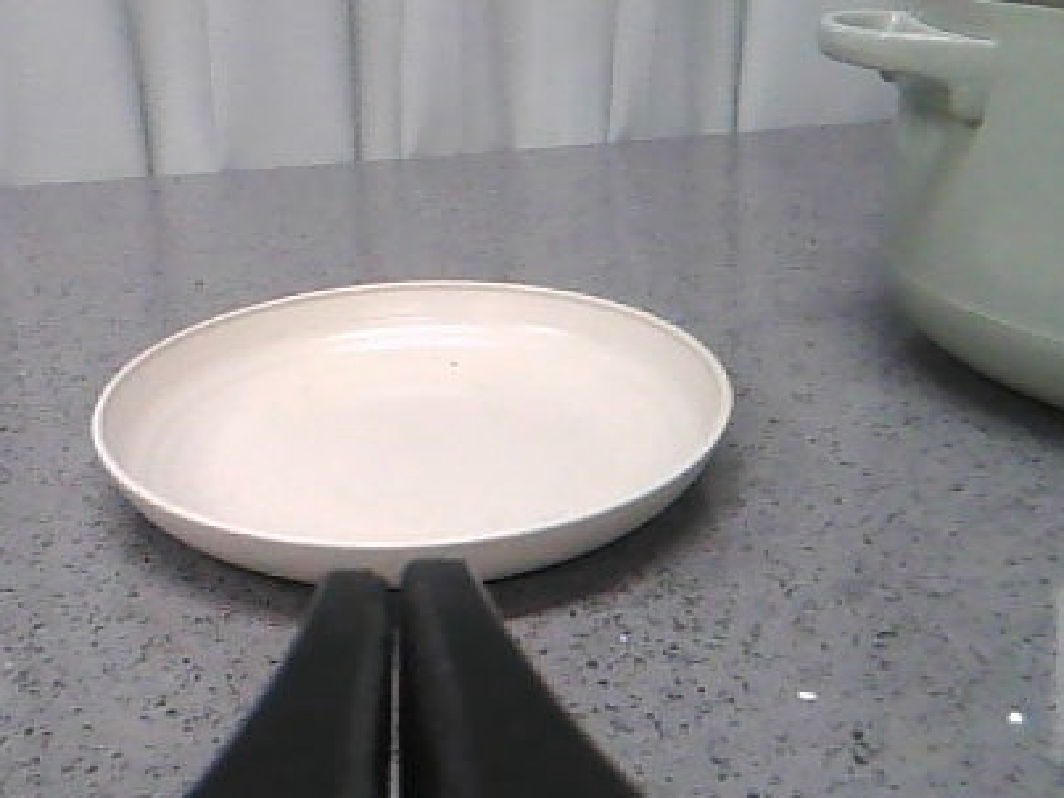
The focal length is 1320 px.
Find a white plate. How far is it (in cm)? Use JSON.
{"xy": [415, 416], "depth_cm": 44.3}
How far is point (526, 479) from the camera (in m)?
0.40
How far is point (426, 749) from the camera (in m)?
0.09
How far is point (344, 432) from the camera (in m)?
0.43
